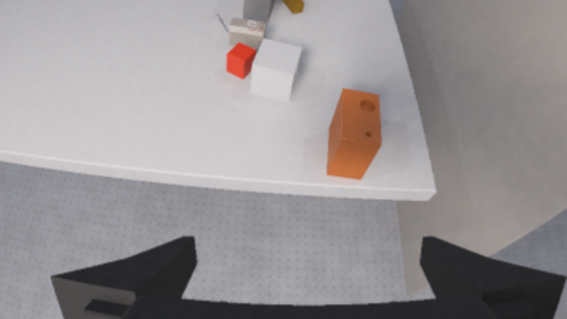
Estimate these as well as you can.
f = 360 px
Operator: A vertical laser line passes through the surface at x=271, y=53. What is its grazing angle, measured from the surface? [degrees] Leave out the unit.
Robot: 90
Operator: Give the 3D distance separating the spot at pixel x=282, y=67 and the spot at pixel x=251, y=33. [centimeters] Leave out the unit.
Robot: 10
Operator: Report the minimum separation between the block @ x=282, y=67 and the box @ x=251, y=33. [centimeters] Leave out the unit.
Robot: 3
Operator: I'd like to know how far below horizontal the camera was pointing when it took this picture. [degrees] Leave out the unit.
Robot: 58
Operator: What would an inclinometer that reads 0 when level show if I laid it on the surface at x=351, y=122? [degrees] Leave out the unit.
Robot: 0
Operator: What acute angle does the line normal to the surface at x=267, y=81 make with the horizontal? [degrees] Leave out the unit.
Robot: 0
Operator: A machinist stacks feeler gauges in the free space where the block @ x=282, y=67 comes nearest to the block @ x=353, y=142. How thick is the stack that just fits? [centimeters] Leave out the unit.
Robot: 6
